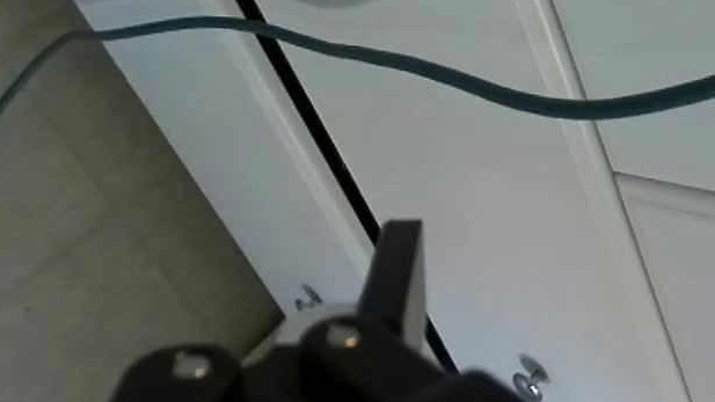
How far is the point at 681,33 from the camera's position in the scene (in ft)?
1.189

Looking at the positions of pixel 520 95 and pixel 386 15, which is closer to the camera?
pixel 520 95

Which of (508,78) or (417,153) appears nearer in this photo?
(508,78)

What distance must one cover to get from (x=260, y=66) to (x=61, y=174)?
1.467ft

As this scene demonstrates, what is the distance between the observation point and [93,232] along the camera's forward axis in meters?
1.067

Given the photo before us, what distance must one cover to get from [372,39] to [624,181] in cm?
18.8

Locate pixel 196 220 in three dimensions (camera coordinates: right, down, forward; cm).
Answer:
(-20.0, 2.3, 114.0)

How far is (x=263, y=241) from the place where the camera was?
3.075ft

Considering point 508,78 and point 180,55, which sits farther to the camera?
point 180,55

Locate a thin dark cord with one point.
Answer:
(589, 109)

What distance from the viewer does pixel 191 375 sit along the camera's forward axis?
111 millimetres

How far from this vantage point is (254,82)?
2.260 feet

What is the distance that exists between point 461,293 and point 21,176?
547mm

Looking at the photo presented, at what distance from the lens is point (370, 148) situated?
66.2cm

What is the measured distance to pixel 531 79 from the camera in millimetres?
457

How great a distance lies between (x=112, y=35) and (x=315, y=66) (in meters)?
0.263

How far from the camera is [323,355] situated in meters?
0.115

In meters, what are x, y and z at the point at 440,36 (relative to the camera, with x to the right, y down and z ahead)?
(0.049, -0.096, 0.492)
